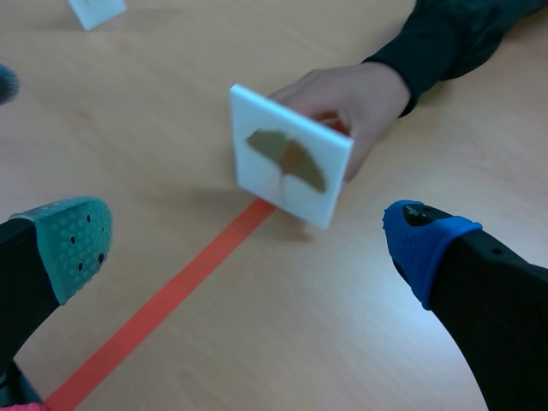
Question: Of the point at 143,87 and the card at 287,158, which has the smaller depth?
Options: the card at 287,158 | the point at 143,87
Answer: the card at 287,158

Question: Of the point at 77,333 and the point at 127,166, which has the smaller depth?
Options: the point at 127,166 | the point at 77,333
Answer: the point at 77,333

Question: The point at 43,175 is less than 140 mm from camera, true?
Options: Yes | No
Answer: No

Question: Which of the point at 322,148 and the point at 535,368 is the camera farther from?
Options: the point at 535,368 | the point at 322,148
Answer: the point at 322,148

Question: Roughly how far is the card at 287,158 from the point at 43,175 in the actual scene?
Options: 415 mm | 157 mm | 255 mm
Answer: 255 mm

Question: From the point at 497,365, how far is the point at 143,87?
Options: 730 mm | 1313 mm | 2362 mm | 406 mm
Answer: 406 mm

